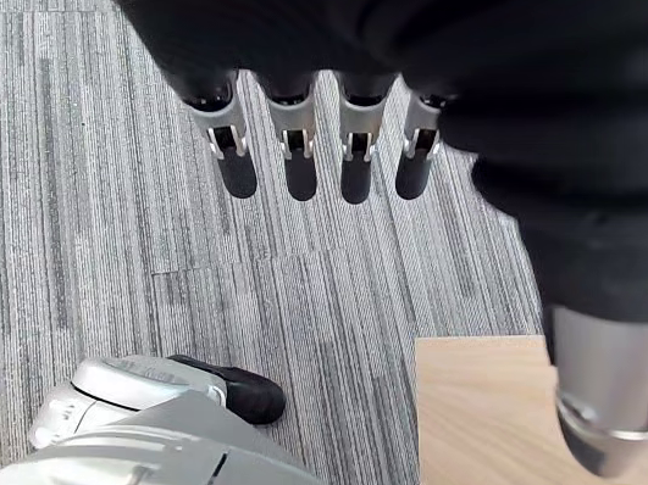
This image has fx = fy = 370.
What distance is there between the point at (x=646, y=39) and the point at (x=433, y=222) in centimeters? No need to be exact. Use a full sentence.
The distance separating the point at (x=646, y=39) and the point at (x=433, y=222) is roughly 67 cm.
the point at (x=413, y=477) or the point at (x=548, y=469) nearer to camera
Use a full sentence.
Of the point at (x=413, y=477) and the point at (x=548, y=469), the shallower in depth is the point at (x=548, y=469).
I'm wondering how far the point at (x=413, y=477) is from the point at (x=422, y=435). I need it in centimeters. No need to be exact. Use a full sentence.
Measured in 3D, the distance from the point at (x=422, y=435) to the point at (x=413, y=477) is 11 cm.
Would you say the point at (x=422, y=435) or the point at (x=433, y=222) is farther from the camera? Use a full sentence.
Of the point at (x=422, y=435) and the point at (x=433, y=222), the more remote from the camera is the point at (x=433, y=222).
